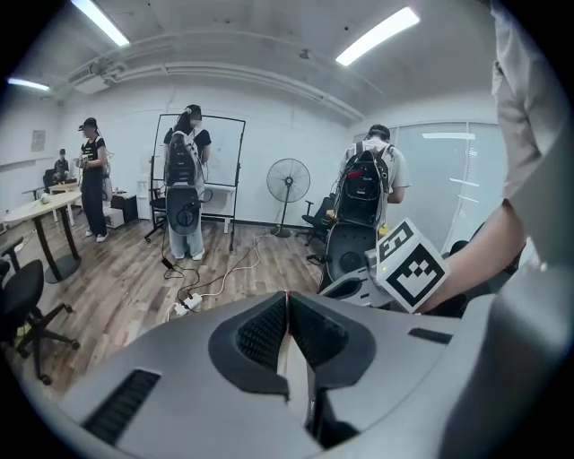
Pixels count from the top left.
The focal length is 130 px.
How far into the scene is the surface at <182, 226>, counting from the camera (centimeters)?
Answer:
The surface at <182, 226> sits about 106.6 cm away.
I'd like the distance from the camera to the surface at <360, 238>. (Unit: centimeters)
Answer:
Approximately 84.1 cm.
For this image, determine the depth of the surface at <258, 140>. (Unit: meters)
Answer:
2.292 m, roughly.
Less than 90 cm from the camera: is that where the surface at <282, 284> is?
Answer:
nope
